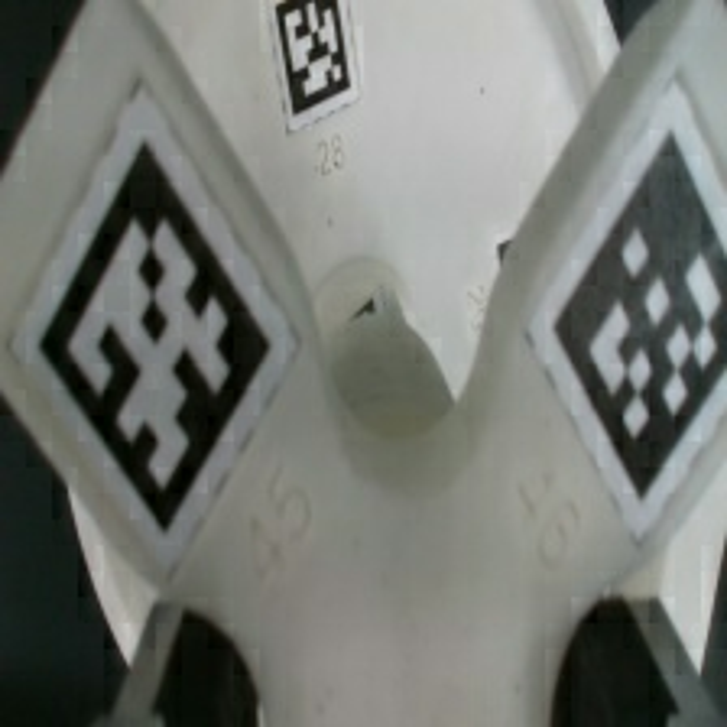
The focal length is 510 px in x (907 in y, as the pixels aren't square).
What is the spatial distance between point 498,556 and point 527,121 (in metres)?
0.129

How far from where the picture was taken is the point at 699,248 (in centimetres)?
6.4

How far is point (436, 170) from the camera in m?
0.178

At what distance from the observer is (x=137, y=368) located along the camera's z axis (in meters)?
0.063

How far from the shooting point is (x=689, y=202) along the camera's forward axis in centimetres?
6.3

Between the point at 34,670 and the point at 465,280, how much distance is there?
0.592 feet

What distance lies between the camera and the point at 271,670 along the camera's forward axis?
0.073 m

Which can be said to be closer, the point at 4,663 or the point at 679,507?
the point at 679,507

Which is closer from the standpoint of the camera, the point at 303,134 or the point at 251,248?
the point at 251,248

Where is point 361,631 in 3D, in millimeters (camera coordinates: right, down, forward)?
(-1, 22, 73)

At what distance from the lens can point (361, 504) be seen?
2.72 inches

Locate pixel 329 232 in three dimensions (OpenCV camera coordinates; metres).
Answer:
(-0.014, -0.025, 0.178)

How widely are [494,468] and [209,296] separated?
0.128ft

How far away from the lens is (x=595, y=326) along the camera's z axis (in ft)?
0.213

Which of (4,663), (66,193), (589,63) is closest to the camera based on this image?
(66,193)

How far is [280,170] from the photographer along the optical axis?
0.174 m

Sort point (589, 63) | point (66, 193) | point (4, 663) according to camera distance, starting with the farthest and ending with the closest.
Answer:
point (4, 663) > point (589, 63) > point (66, 193)

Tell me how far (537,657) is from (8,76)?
0.604 ft

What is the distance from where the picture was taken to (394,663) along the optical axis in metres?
0.074

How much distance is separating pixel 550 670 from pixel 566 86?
13.6 centimetres

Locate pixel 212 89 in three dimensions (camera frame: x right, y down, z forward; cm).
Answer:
(-5.1, -5.0, 16.8)

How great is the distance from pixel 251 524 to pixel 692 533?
0.165 meters
